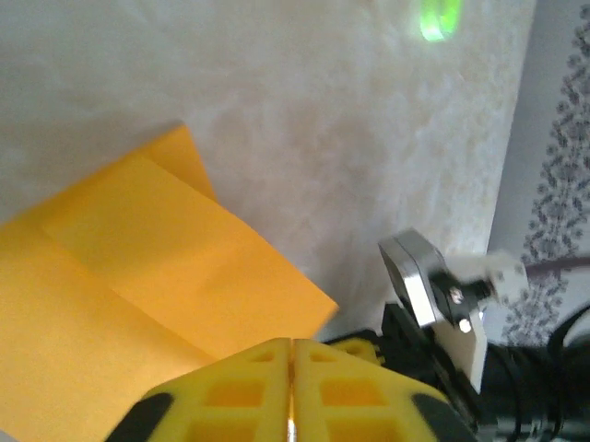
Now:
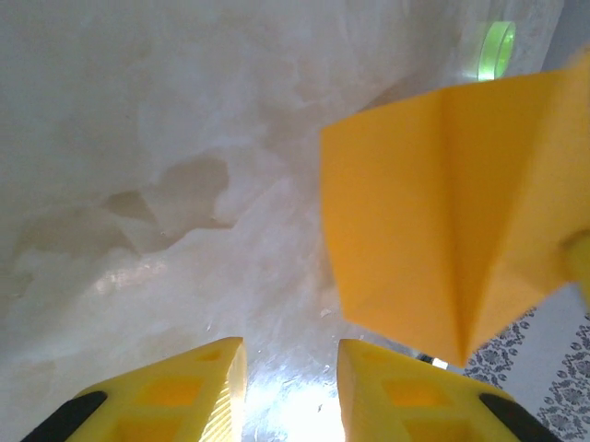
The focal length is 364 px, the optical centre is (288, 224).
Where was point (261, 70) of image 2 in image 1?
out of view
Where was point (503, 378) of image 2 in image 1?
hidden
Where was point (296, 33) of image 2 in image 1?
[30, 22]
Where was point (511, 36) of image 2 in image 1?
out of view
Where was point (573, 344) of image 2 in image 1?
out of view
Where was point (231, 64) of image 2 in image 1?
out of view
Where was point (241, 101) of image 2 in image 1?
out of view
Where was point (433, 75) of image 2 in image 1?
[339, 42]
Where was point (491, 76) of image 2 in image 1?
[439, 31]
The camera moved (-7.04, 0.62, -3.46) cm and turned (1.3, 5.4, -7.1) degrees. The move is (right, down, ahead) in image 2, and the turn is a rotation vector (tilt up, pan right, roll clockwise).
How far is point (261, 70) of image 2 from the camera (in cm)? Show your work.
In image 1: out of view, so can't triangulate
Estimated depth ~ 11.5 cm
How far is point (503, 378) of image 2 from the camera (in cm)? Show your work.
In image 1: hidden, so can't triangulate
Estimated depth ~ 67.8 cm
